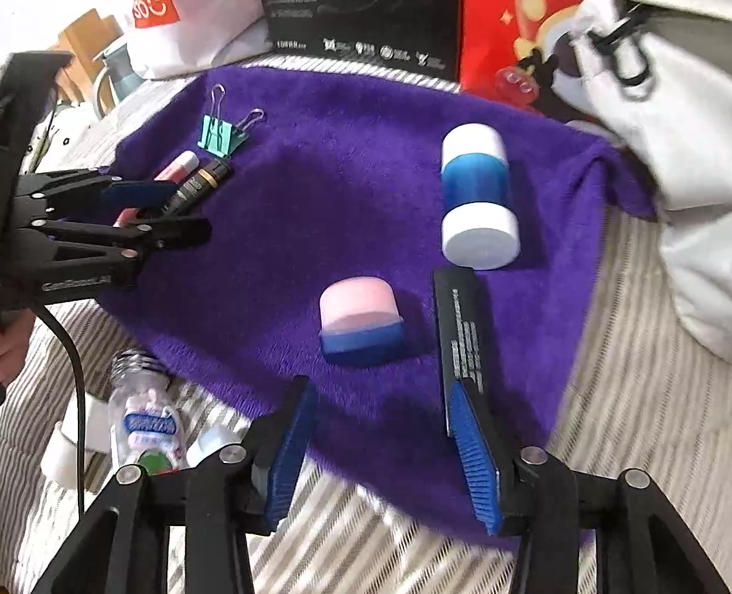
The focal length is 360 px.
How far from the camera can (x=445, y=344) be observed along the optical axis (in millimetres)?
148

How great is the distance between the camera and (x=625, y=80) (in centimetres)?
10.4

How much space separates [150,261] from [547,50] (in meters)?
0.295

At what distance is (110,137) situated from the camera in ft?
1.041

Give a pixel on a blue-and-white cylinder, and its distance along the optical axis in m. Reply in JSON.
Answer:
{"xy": [478, 200], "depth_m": 0.152}

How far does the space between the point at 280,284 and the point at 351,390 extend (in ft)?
0.221

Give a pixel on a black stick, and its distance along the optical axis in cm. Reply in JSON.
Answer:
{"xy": [458, 335], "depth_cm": 14.8}

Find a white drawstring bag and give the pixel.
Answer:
(727,159)

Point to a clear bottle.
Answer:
(144,416)

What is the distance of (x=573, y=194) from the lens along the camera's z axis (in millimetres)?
170

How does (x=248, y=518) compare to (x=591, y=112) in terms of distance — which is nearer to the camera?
(x=248, y=518)

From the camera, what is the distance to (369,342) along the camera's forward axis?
0.143 metres

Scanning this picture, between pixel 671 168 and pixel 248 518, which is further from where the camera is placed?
pixel 671 168

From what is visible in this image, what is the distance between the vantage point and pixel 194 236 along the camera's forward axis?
193mm

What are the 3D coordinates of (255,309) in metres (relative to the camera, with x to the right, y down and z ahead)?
(-0.057, 0.007, 0.179)

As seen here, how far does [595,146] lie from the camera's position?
15.7 cm

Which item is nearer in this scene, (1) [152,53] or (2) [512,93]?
(2) [512,93]

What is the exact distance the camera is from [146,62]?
0.322 meters

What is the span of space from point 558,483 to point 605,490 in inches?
0.62

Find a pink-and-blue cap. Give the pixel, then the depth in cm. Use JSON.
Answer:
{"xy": [361, 320], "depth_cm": 14.8}

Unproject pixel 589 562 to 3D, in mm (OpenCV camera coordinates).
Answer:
(98, 120, 104)

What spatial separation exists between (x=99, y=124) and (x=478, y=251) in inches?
19.78
